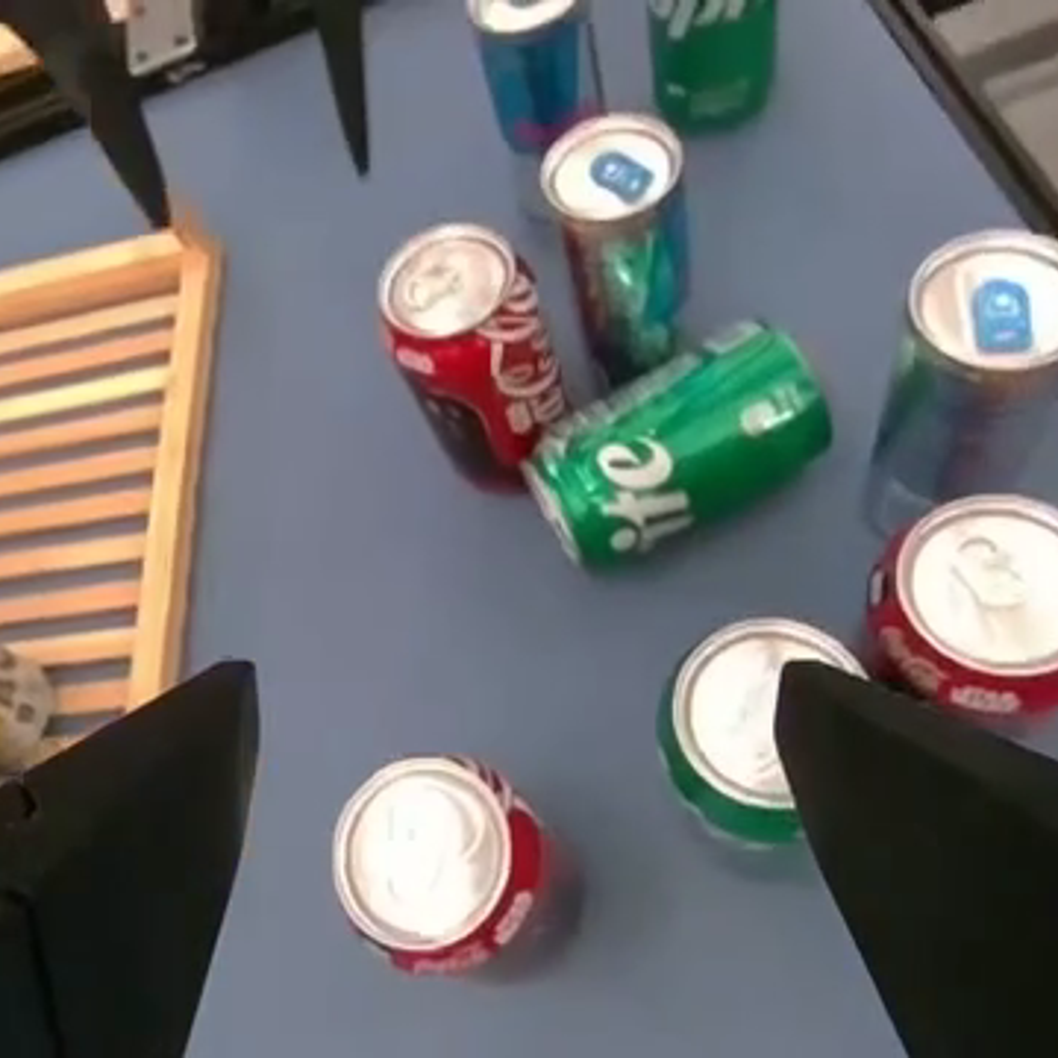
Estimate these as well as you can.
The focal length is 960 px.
With the red can at [442, 862] as the goal, is the required motion of the green can at [747, 721] to the left or to the right in the image?
=> Left
Is the width of the red can at [442, 862] larger than 0.13m? (Y/N)
=> N
